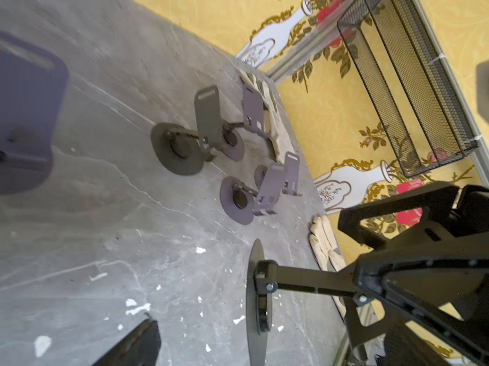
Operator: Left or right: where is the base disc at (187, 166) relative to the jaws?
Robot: Left
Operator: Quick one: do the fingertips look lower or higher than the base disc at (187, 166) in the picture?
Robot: Lower
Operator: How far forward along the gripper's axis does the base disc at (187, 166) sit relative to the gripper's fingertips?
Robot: Roughly 27 centimetres
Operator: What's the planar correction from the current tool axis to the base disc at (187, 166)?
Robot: Left: 12 centimetres, down: 3 centimetres
